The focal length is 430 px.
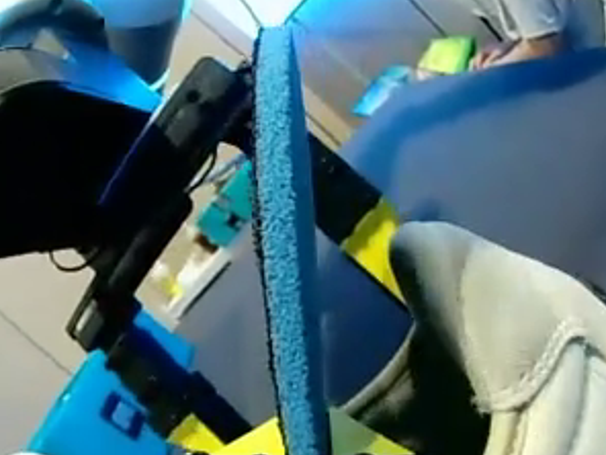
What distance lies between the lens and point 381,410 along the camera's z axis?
123 mm

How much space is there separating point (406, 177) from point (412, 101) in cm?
31.0

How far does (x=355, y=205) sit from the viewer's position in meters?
0.133

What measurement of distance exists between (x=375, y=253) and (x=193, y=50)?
2322mm

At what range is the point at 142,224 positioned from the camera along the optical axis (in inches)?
6.20

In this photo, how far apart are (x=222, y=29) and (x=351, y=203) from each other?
2251mm

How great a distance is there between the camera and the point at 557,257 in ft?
0.700

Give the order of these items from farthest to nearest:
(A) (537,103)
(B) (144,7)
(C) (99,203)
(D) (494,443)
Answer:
(A) (537,103), (B) (144,7), (C) (99,203), (D) (494,443)

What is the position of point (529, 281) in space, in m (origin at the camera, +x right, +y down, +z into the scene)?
(0.045, 0.010, 0.077)

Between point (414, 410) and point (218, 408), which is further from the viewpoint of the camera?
point (218, 408)

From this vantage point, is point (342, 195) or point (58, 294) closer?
point (342, 195)

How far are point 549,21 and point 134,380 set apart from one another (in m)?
0.922

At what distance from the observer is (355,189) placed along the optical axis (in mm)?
133

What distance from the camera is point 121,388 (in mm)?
496

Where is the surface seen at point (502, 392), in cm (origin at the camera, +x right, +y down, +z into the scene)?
(3.6, 3.0, 6.9)

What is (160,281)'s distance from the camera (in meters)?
1.865

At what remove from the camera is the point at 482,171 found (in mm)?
359

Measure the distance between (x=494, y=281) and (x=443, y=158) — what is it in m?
0.402

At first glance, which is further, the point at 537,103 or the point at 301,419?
the point at 537,103

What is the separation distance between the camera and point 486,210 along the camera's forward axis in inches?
12.28

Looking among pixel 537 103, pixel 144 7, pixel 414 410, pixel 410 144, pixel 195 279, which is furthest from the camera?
pixel 195 279

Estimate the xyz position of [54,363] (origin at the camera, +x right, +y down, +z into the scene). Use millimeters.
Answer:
(-1460, 777, 2141)

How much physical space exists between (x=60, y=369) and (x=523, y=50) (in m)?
2.619
